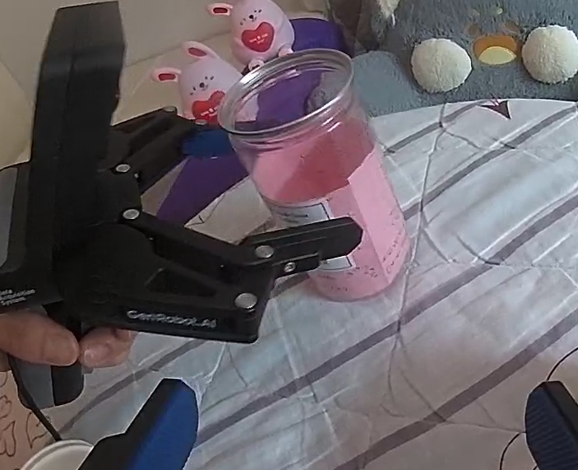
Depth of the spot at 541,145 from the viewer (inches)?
~12.1 inches.
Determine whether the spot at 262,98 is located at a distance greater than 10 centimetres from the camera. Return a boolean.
True
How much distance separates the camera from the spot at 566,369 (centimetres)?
~21.2 centimetres.
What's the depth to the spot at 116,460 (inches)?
~3.3 inches.
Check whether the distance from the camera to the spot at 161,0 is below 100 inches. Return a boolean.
True
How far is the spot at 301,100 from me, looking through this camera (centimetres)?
~23.6 centimetres.
